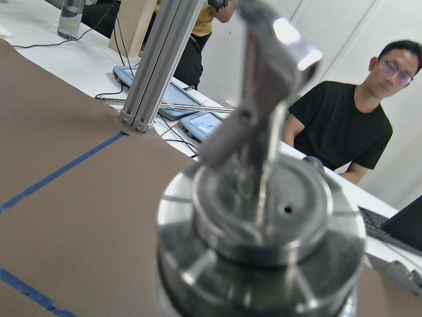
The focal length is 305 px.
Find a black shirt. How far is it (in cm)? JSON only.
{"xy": [342, 131], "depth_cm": 148.6}
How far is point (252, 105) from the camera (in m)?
0.122
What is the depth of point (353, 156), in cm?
151.5
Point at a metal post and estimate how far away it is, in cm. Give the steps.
Pixel: (162, 66)
Edges: (143, 53), (176, 67)
Apparent span = sqrt((176 - 143)^2 + (67 - 53)^2) = 36 px
Real span: about 6.6 cm
Depth = focal length * real span / apparent span = 305 * 6.6 / 36 = 55.9 cm
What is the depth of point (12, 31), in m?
0.982
